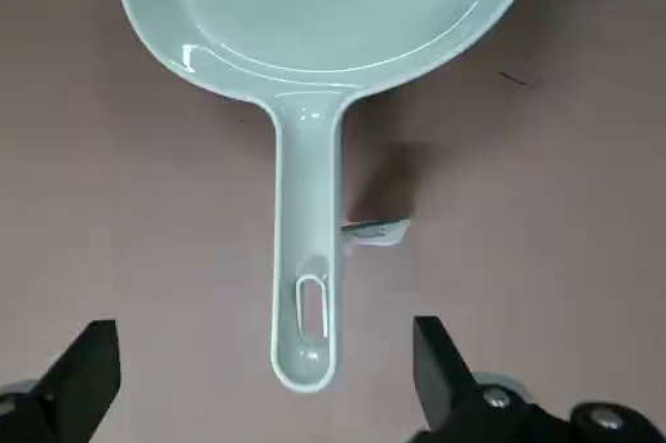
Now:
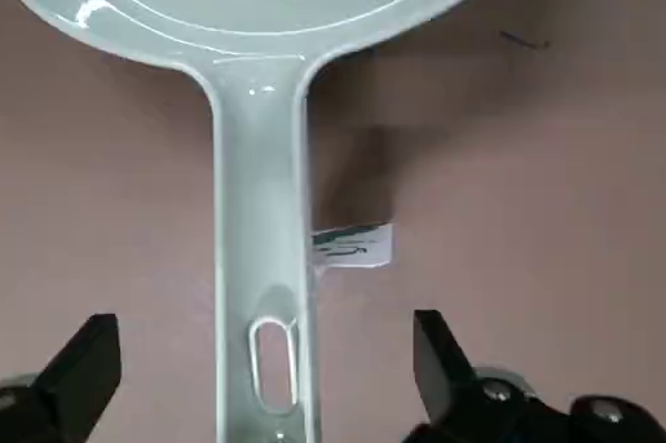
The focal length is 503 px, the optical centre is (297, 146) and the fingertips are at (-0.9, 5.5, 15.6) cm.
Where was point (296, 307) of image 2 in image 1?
[328, 269]
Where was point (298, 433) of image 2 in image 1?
[325, 355]
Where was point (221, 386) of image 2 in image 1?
[275, 320]
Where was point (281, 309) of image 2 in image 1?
[318, 270]
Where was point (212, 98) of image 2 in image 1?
[275, 122]
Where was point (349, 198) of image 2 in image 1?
[380, 197]
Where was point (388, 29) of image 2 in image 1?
[404, 74]
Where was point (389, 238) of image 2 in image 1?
[405, 227]
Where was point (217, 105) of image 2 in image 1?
[279, 127]
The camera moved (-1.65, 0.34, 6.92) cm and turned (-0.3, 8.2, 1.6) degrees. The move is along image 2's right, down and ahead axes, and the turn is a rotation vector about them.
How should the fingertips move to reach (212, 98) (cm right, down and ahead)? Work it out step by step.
In image 1: (275, 122)
Lens distortion: small, but there's too little parallax to triangulate reliably
Depth by eye ≈ 15.4 cm
Right of the camera = (x - centre x) × depth / focal length = (212 - 297) × 15.4 / 503 = -2.6 cm
Down from the camera = (y - centre y) × depth / focal length = (98 - 146) × 15.4 / 503 = -1.5 cm
From the fingertips = (right, down, depth) - fingertips = (-2.6, -1.5, 15.4) - (-0.9, 5.5, 15.6) = (-1.7, -7.0, -0.2) cm
Between the fingers? no
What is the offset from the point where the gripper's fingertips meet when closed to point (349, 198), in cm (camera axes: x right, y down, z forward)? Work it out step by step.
In image 1: (380, 197)
Lens distortion: small
Without the rotation = (380, 197) rotated by (0.3, -8.2, -1.6) degrees = (309, 192)
Parallax in x = 309 - 349 = -40 px
Pixels from centre = 309 - 297 = 12 px
Depth = (focal length × move right - pixels from centre × move ahead) / parallax = (503 × (-1.65) - 12 × 6.92) / (-40) = (-829.95 - 83.04) / (-40) = -912.99 / (-40) = 22.8 cm
Right of the camera = (x - centre x) × depth / focal length = (349 - 297) × 22.8 / 503 = 2.4 cm
Down from the camera = (y - centre y) × depth / focal length = (198 - 146) × 22.8 / 503 = 2.4 cm
From the fingertips = (right, down, depth) - fingertips = (2.4, 2.4, 22.8) - (-0.9, 5.5, 15.6) = (3.3, -3.1, 7.2) cm
Between the fingers? no
